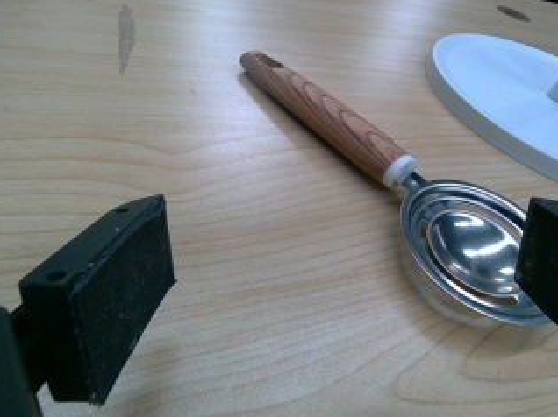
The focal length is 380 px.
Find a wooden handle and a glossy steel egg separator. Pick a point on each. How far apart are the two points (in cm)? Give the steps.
Wooden handle: at (358, 141), depth ~ 17.9 cm
Glossy steel egg separator: at (462, 223), depth ~ 16.1 cm
Gap across the image ~ 5.6 cm
Depth gap = 17.9 - 16.1 = 1.8 cm
Straight-line distance = sqrt(gap across the image**2 + depth gap**2) = sqrt(5.6**2 + 1.8**2) = 5.9 cm
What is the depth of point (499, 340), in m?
0.140
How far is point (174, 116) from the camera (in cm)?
18.5
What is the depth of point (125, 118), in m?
0.176
